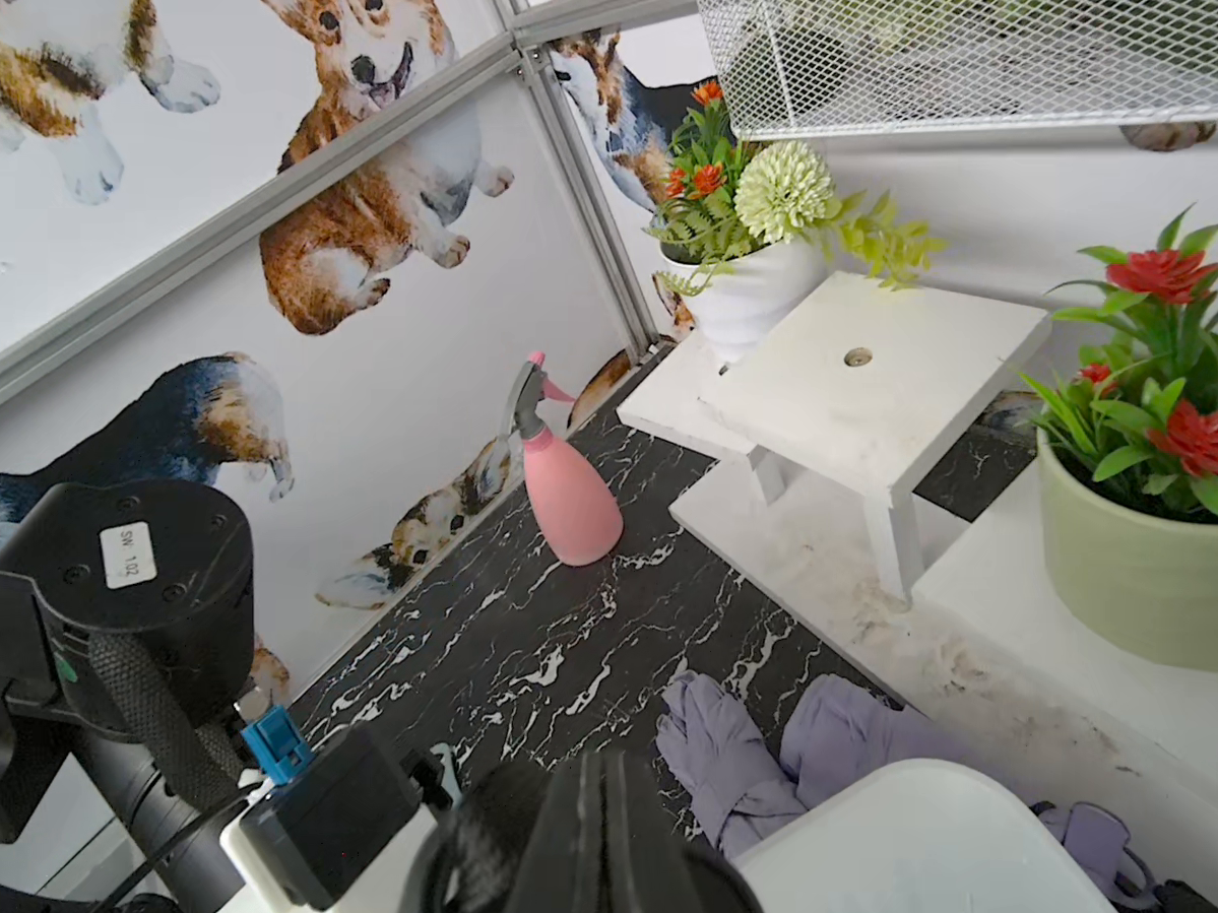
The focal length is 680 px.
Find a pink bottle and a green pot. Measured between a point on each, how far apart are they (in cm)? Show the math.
Pink bottle: at (575, 508), depth ~ 68.2 cm
Green pot: at (1205, 596), depth ~ 26.5 cm
Offset across the image ~ 26.4 cm
Depth offset = 68.2 - 26.5 = 41.7 cm
Total distance = sqrt(offset across the image**2 + depth offset**2) = sqrt(26.4**2 + 41.7**2) = 49.4 cm
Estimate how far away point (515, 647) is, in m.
0.684
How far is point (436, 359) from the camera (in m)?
0.841
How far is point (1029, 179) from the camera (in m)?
0.508
